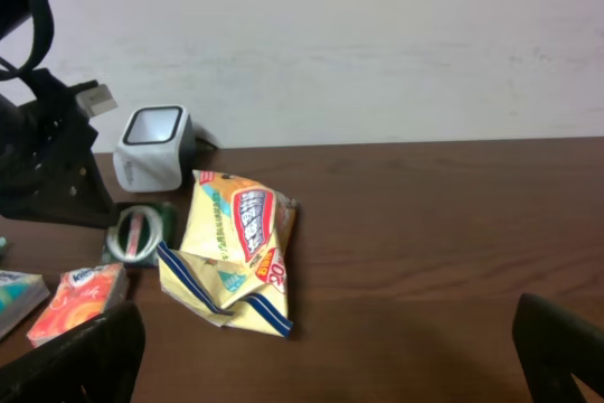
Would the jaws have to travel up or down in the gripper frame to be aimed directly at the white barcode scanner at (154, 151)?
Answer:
down
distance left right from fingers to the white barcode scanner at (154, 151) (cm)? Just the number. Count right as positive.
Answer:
-22.1
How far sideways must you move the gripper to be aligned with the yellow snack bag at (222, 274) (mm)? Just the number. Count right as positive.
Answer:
-79
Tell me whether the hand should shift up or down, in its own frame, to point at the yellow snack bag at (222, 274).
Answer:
down
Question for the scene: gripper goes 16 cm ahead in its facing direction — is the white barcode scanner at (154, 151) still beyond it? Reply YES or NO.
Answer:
YES
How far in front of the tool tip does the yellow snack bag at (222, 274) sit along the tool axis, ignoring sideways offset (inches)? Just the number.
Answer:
6.4
